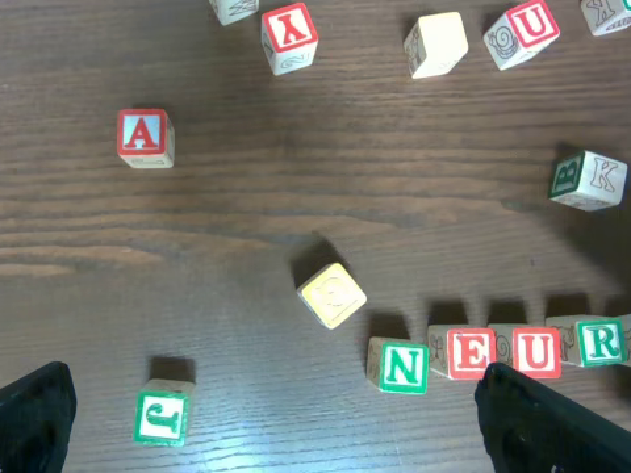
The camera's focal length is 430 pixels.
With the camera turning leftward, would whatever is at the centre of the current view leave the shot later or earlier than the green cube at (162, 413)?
Earlier.
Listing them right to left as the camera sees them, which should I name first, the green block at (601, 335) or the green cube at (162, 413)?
The green block.
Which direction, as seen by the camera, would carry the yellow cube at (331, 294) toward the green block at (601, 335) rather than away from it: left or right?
Right.
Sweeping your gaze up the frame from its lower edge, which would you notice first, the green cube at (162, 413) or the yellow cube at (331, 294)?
The green cube.
